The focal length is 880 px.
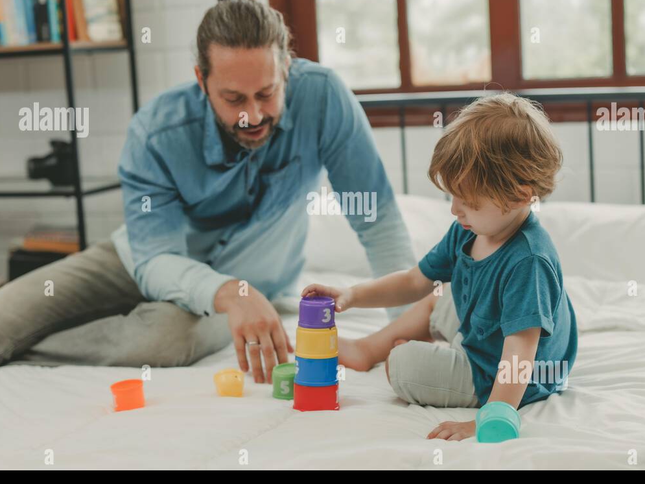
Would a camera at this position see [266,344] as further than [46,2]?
No

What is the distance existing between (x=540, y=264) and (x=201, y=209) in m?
0.83

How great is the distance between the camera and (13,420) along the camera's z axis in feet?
4.63

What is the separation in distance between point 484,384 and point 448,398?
61mm

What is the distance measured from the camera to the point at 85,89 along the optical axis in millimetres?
2975

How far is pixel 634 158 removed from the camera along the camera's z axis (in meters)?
2.47

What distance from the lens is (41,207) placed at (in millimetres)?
3146

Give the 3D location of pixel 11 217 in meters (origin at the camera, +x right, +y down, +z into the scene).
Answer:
(-1.11, -0.09, 3.19)

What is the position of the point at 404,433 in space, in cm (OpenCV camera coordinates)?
(12, 27, 126)

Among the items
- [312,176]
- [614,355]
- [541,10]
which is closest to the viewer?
[614,355]

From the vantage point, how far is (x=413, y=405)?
4.63 feet

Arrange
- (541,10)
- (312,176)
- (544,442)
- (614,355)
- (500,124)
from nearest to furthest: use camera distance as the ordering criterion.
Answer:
1. (544,442)
2. (500,124)
3. (614,355)
4. (312,176)
5. (541,10)

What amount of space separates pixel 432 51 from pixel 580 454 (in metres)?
1.86

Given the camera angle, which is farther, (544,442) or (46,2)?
(46,2)

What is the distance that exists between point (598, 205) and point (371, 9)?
999 mm

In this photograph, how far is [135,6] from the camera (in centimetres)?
289

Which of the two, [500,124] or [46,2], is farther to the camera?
[46,2]

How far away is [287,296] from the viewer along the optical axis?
82.5 inches

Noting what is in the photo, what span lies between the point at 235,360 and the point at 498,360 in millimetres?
588

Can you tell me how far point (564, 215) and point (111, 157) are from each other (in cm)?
158

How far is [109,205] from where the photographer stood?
306cm

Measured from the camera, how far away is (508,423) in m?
1.15

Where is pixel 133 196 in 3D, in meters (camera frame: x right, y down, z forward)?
(-0.39, -0.09, 1.82)
